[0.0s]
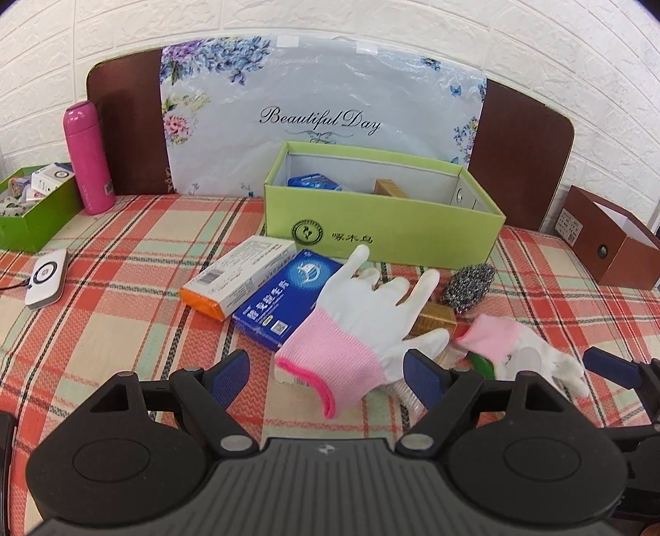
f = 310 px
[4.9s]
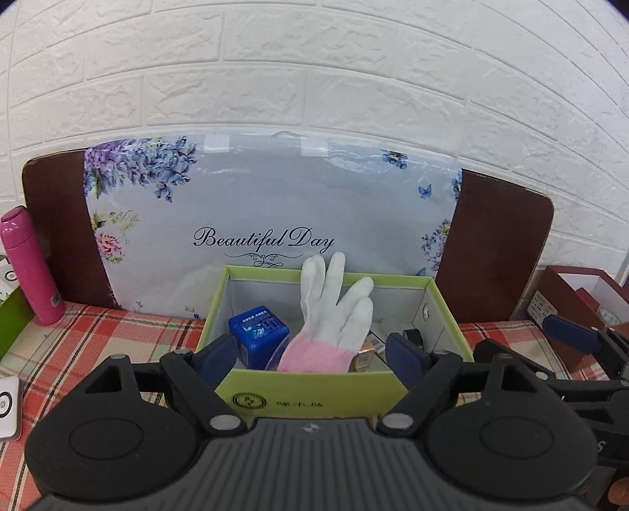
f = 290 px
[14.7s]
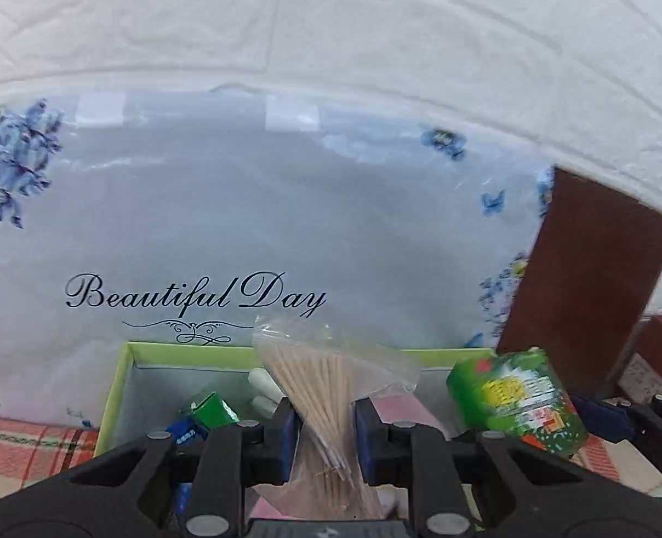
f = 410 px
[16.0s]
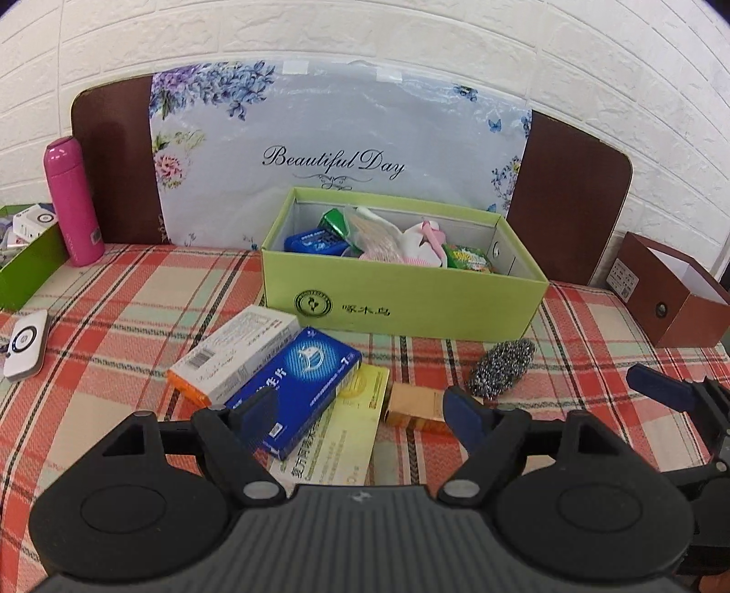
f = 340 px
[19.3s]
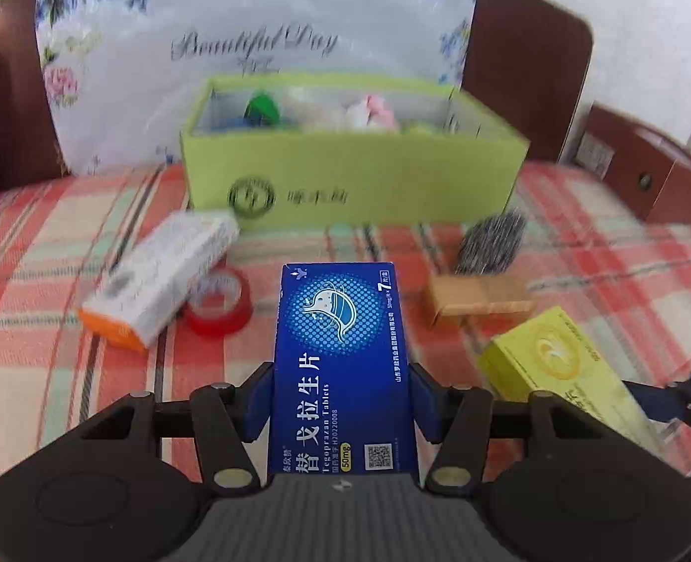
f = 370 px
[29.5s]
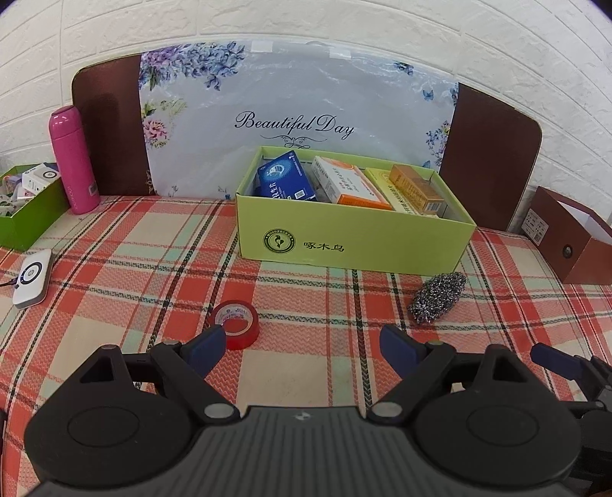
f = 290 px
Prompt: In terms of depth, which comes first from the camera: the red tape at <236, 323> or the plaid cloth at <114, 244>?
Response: red tape

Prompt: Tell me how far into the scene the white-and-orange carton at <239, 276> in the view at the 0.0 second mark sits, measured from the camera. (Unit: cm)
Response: 27.6

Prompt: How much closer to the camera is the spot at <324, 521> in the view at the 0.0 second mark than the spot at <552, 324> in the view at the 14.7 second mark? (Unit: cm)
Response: 28.6

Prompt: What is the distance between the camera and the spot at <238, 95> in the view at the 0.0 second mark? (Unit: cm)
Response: 36.5

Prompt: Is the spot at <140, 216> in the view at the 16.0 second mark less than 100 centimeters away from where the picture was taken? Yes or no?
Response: yes

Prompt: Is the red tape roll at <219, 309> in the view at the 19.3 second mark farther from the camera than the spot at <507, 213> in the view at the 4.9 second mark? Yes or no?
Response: no

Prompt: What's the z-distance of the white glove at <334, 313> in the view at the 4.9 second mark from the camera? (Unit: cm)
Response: 33.3

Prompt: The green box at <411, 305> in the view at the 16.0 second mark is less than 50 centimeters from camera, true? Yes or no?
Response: yes

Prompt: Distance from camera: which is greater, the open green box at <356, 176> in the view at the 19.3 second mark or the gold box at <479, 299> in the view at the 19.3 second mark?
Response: open green box

